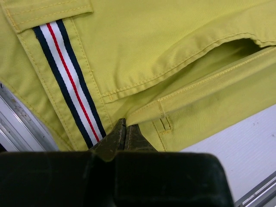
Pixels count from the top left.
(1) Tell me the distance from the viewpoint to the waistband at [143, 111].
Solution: 5.2 inches
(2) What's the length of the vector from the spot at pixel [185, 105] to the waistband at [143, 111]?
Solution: 1.4 inches
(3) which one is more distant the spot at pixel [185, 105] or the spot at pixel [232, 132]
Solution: The spot at pixel [232, 132]
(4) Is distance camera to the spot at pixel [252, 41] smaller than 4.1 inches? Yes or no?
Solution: No
